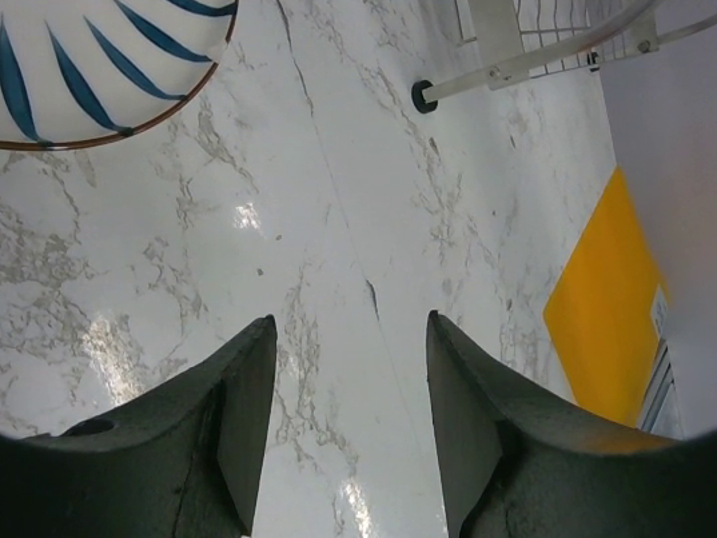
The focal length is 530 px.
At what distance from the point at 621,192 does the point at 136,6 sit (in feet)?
2.143

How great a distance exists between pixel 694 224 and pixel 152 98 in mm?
756

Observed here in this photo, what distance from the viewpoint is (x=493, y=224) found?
452mm

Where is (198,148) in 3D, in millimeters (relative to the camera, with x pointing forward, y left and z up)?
(252, 78, 58)

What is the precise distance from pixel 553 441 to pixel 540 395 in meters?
0.026

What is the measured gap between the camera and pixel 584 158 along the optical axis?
2.015 feet

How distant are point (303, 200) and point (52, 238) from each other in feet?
0.436

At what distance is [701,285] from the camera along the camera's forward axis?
75.8 centimetres

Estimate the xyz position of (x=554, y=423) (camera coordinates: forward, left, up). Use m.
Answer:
(0.075, -0.028, -0.022)

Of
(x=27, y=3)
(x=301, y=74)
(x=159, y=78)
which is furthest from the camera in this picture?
(x=301, y=74)

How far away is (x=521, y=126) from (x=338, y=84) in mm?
245

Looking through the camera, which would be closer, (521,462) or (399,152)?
(521,462)

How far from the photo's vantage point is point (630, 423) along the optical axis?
2.061 ft

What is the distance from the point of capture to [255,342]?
0.118 meters

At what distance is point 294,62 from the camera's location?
0.298 meters

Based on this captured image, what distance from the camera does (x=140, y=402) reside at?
86mm

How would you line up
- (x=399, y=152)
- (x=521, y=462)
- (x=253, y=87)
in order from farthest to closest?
(x=399, y=152), (x=253, y=87), (x=521, y=462)

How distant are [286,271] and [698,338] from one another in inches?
29.86

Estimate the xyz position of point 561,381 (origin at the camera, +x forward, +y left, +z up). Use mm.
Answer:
(538, -208, -115)

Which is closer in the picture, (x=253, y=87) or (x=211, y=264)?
(x=211, y=264)

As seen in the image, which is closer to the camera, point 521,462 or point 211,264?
point 521,462

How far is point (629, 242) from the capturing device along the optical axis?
0.697 metres

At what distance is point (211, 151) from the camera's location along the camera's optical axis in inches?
10.12
